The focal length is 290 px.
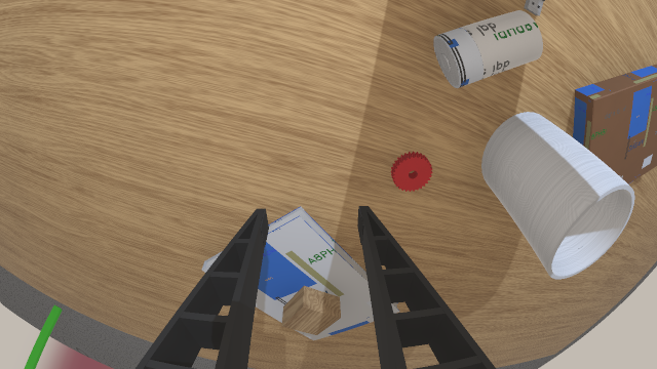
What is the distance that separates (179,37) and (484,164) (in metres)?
0.232

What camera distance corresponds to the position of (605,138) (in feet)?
0.525

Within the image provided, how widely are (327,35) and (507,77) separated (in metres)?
0.126

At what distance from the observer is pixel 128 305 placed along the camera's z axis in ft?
1.067

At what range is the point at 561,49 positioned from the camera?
14.6 centimetres

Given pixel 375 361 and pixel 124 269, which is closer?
pixel 124 269

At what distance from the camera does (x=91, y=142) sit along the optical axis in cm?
18.1

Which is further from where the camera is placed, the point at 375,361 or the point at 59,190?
the point at 375,361

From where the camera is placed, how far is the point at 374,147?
193 mm

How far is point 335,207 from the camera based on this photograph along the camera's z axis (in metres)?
0.222

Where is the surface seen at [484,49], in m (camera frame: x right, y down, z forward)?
(0.082, -0.071, 0.124)

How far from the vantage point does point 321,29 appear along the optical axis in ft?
0.488

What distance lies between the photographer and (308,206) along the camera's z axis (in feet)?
0.726

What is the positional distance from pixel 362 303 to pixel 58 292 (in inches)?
21.53

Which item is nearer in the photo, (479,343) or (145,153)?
(145,153)

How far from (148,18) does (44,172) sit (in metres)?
0.213

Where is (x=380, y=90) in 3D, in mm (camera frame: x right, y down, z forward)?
(32, -59, 171)
